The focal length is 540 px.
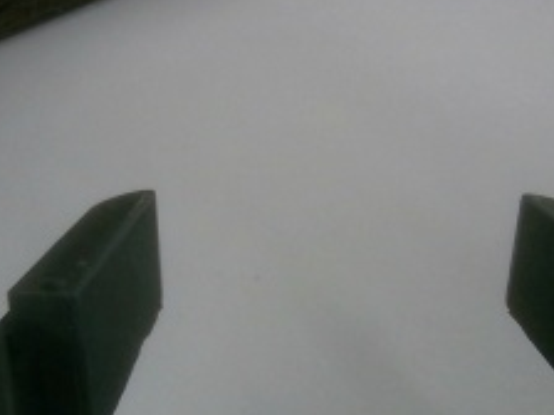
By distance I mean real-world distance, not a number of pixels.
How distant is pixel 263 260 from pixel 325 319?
38 millimetres

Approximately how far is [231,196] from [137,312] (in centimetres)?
16.5

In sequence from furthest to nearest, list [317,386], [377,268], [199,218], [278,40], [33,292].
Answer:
[278,40] → [199,218] → [377,268] → [317,386] → [33,292]

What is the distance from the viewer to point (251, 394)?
0.197 m

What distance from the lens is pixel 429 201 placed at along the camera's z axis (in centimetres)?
24.5

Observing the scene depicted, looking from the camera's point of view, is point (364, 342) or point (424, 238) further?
point (424, 238)

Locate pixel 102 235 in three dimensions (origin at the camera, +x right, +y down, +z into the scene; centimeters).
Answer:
(-2.7, 0.4, 8.5)

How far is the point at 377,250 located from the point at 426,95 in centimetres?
10.8

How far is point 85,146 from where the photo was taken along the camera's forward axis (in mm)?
281

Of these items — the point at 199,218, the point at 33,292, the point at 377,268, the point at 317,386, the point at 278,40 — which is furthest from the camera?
the point at 278,40

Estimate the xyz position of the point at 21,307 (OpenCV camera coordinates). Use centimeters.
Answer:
(-3.3, 1.3, 6.9)

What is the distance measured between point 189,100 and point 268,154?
0.063m

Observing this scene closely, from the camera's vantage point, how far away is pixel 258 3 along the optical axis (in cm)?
35.8

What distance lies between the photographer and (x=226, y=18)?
0.350 metres

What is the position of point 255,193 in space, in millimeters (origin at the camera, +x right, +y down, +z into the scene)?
(-10, -7, 254)

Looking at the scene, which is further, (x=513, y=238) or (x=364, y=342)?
(x=513, y=238)

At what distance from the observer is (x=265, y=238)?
238 millimetres

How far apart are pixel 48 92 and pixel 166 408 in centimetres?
20.3

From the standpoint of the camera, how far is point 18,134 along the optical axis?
290 millimetres

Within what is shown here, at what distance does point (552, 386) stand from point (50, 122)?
0.881ft

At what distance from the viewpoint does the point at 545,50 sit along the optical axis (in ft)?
1.014

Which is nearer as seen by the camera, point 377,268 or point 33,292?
point 33,292

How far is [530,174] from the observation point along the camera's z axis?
25.2cm
